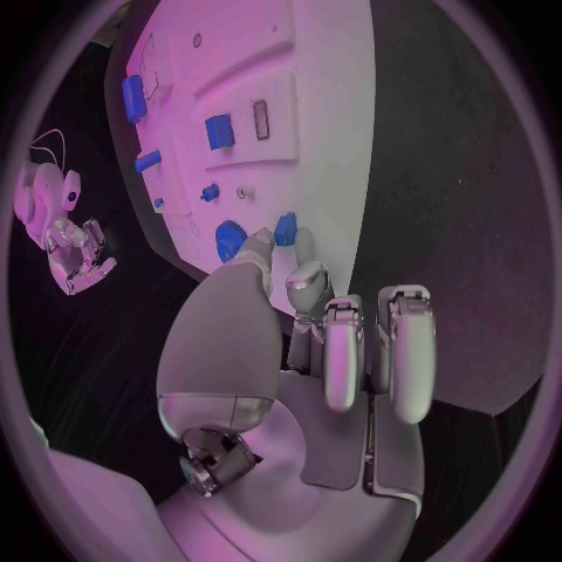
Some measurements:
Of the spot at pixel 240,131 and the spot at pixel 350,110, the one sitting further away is the spot at pixel 240,131.
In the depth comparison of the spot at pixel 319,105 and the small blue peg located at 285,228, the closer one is the spot at pixel 319,105.
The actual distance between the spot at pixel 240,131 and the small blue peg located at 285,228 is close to 76 mm.
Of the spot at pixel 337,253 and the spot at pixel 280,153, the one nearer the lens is the spot at pixel 280,153.
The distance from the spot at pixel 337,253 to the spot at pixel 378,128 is 87 mm.
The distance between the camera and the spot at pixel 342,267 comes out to 142 mm.
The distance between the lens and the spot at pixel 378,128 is 69 mm.
